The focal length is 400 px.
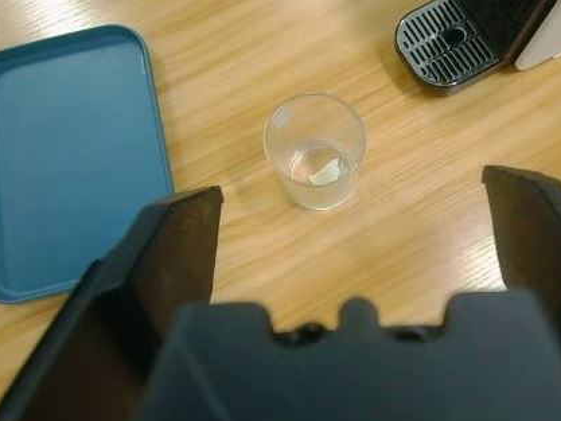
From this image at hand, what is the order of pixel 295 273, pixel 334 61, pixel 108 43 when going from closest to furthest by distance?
pixel 295 273
pixel 334 61
pixel 108 43

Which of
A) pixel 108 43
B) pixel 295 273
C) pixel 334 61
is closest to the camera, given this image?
pixel 295 273

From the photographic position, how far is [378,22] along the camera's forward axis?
0.386m

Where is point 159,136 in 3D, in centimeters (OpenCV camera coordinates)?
(-10.7, -6.6, 38.4)

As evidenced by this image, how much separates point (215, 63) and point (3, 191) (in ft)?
0.722

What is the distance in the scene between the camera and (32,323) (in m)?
0.364

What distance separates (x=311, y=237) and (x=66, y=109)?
257mm

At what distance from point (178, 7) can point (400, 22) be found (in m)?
0.219

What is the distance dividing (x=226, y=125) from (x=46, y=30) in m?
0.208

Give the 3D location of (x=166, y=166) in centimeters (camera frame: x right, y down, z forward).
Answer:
(-9.8, -3.9, 37.3)

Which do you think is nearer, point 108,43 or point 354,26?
point 354,26

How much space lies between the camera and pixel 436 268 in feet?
1.064

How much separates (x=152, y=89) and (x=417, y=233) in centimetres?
27.4

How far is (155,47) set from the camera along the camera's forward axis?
0.411 m

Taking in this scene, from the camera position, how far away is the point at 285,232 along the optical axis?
1.153ft

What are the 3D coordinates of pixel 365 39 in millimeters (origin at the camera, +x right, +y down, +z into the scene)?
(82, -166, 383)

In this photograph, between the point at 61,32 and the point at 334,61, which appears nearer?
the point at 334,61

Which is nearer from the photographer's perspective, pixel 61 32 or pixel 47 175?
pixel 47 175

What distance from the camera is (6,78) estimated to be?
1.392ft

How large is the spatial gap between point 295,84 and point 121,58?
0.548ft

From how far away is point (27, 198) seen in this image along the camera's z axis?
39.2 cm

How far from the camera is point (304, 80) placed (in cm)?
38.2

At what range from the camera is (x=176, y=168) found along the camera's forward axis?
1.244 feet
